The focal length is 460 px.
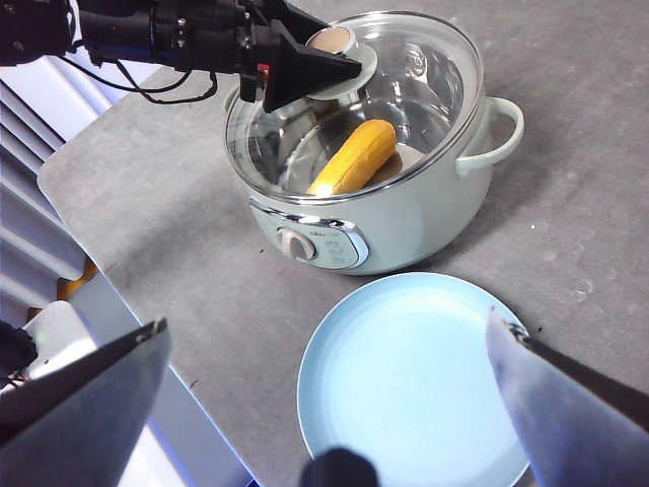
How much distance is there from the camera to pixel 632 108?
1.588ft

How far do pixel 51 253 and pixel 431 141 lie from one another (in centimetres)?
143.4

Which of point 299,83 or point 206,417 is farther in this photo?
point 206,417

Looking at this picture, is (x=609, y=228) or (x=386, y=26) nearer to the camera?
(x=609, y=228)

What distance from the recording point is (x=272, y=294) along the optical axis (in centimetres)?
49.3

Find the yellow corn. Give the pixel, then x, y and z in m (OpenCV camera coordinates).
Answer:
[356, 156], at (0.023, -0.083, 0.443)

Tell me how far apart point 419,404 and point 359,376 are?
57 mm

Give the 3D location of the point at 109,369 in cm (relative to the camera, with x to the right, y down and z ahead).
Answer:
(-4.6, 2.6, 9.5)

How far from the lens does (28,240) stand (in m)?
1.414

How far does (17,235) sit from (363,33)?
4.439 feet

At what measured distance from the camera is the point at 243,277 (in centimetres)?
51.8

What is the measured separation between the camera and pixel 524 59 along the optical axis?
1.871 feet

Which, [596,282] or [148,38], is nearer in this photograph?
[148,38]

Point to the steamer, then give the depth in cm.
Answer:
(407,217), 37.9 cm

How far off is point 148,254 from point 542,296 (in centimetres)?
45.5

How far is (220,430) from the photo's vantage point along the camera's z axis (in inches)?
16.80

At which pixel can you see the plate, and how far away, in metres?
(407, 376), 0.395 metres

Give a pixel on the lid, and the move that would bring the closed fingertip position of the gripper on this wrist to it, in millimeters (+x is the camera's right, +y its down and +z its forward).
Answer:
(427, 82), offset (95, -187, 328)

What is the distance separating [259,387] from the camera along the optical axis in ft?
1.440

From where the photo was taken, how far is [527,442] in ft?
0.344

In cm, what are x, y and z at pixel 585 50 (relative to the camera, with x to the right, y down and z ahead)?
(30.2, -22.9, 54.8)
